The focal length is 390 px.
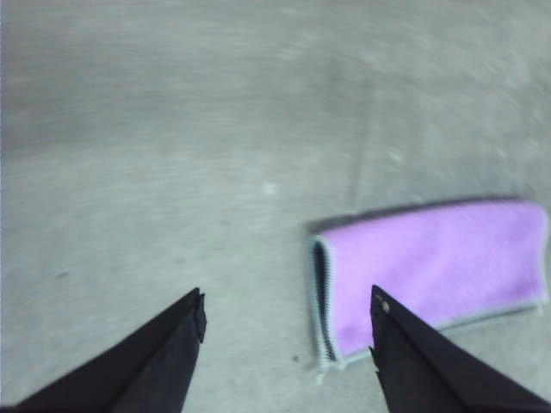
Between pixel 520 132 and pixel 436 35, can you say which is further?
pixel 520 132

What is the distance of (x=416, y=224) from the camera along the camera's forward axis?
0.343 metres

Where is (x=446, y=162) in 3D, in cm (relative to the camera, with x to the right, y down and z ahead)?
(15.3, -4.2, 37.6)

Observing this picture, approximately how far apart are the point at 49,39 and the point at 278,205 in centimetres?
19.0

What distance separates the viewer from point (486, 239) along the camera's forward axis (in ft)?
1.255

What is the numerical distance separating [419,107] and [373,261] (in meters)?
0.151

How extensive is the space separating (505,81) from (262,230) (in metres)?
0.299

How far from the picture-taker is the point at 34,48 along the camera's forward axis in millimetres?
247

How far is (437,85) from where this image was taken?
0.369m

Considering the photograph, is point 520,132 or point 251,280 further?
point 520,132

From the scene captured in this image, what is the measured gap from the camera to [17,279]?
248mm

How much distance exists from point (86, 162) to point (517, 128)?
1.332 ft

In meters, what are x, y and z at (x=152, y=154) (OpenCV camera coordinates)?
(-0.094, -0.036, 0.276)

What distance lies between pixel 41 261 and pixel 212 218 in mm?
112

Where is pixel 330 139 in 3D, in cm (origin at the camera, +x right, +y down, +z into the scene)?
(3.6, -5.5, 32.8)

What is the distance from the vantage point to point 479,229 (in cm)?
37.6

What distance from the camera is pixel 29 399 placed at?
69mm

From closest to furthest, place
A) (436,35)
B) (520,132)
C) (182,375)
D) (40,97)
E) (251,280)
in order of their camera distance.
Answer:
(182,375)
(40,97)
(251,280)
(436,35)
(520,132)

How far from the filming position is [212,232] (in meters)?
0.293

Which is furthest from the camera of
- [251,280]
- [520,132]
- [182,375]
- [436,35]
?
[520,132]

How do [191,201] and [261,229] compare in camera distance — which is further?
[261,229]

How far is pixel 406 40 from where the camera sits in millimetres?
355

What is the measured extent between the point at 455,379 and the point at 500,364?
1.343 ft
